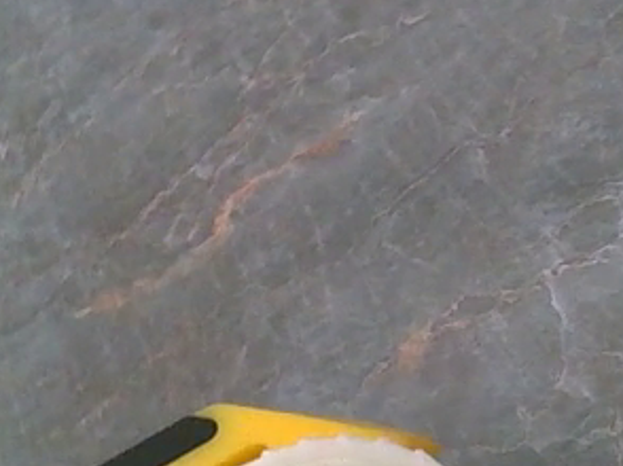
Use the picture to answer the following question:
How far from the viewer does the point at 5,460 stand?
43.7 cm

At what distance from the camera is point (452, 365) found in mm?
325

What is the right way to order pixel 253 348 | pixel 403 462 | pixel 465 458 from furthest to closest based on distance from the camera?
pixel 253 348
pixel 465 458
pixel 403 462

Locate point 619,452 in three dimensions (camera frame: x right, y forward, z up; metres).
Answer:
(0.110, 0.289, -0.078)

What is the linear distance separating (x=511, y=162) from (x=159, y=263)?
17.9 centimetres

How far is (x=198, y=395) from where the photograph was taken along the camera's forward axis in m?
0.383

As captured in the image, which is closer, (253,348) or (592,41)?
(592,41)

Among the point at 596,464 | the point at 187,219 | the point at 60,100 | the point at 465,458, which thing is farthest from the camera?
the point at 60,100

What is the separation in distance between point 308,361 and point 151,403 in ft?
0.286

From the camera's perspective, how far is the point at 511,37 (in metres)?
0.336

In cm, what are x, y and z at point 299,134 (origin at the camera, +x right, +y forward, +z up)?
(-0.5, 37.9, 4.5)

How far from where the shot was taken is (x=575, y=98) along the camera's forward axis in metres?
0.318

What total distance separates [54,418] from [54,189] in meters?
0.121

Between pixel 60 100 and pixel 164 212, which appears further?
pixel 60 100

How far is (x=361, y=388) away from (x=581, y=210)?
0.115 m

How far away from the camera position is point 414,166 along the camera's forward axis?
348mm

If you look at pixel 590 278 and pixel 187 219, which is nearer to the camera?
pixel 590 278

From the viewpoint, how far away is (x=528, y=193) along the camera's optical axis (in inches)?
12.65

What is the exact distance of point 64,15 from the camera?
47.2cm

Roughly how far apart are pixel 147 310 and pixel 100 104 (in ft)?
0.384

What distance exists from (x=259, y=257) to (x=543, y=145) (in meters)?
0.136

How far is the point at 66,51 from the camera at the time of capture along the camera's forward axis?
466 millimetres

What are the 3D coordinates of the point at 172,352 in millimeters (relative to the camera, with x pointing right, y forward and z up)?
(-65, 395, -57)
